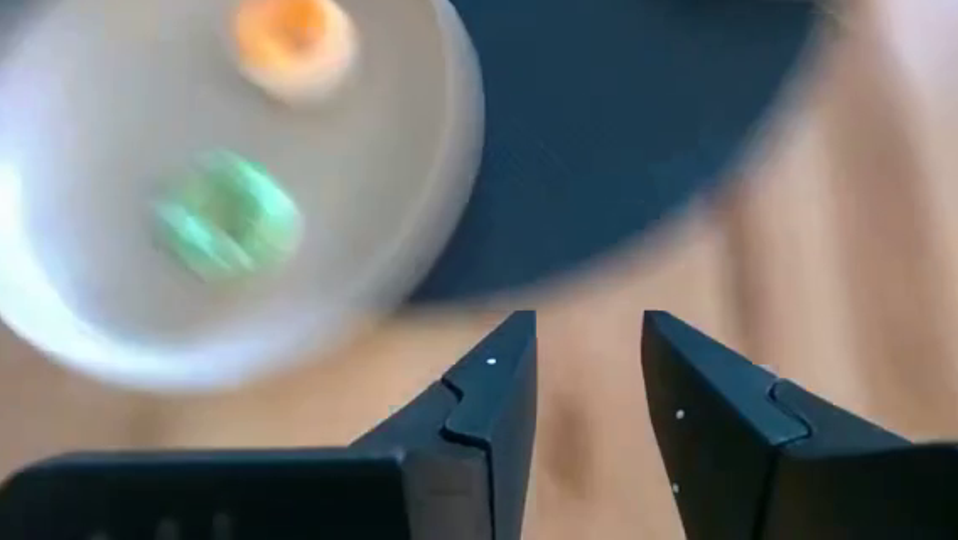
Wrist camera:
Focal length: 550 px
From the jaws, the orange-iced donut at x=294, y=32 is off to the left as seen in the photo.
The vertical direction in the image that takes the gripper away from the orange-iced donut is down.
